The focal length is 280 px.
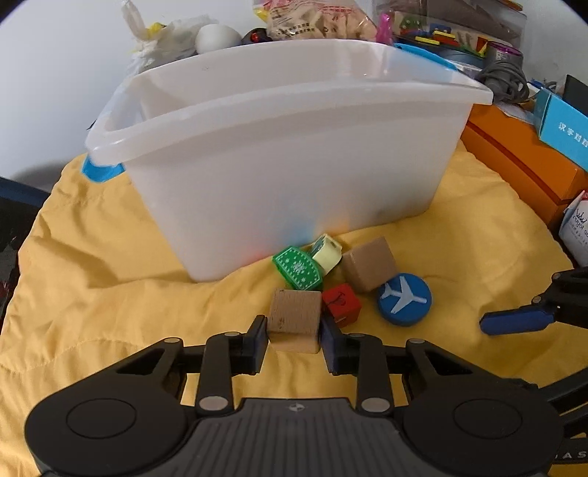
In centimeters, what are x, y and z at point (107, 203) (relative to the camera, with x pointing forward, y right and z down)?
(25.1, -20.9, -6.4)

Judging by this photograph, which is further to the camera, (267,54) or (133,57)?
(133,57)

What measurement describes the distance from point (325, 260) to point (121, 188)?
24.9 centimetres

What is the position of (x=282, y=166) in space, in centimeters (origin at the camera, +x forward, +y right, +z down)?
(13.8, -0.6, -5.0)

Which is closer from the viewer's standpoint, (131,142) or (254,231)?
(131,142)

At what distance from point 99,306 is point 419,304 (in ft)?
0.75

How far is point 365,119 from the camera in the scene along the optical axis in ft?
0.42

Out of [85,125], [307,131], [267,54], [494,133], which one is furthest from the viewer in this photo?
[85,125]

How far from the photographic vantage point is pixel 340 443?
0.155 feet

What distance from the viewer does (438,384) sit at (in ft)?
0.20

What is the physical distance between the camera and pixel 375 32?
350 millimetres

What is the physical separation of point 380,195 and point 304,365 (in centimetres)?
13.0

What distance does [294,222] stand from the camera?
180 millimetres

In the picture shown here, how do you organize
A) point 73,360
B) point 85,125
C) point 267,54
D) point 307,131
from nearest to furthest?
point 307,131, point 73,360, point 267,54, point 85,125

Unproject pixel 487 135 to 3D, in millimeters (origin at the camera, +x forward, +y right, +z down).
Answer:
(281, 269, -174)

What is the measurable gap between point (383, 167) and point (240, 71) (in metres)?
0.17

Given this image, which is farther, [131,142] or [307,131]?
[307,131]

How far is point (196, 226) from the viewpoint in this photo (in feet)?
0.49

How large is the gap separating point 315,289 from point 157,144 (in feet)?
0.40

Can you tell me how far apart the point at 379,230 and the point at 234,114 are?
158 mm

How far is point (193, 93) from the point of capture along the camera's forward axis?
209mm

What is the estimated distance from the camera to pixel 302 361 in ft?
0.52

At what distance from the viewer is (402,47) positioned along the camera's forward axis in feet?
0.62
